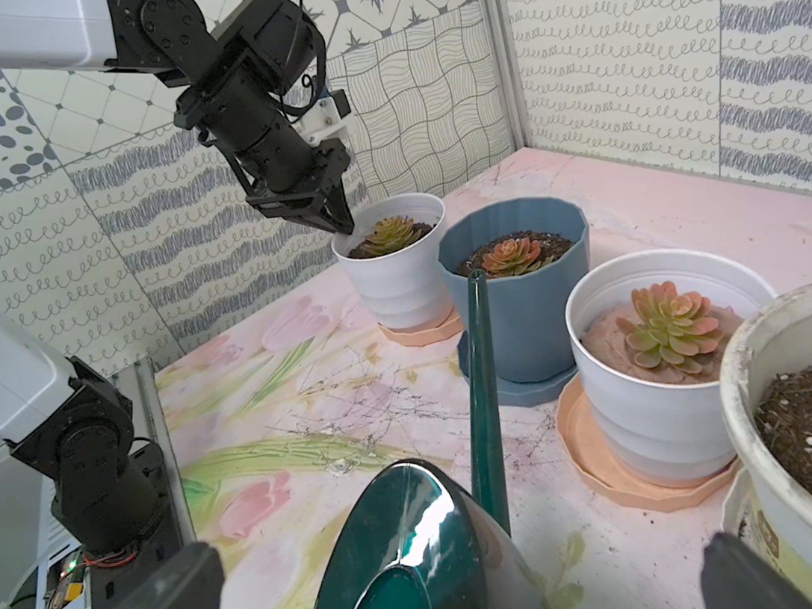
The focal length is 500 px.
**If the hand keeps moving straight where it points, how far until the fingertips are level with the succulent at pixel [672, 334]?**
20.5 cm

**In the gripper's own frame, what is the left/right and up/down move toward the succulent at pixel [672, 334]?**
Right by 13.5 cm and down by 8.3 cm

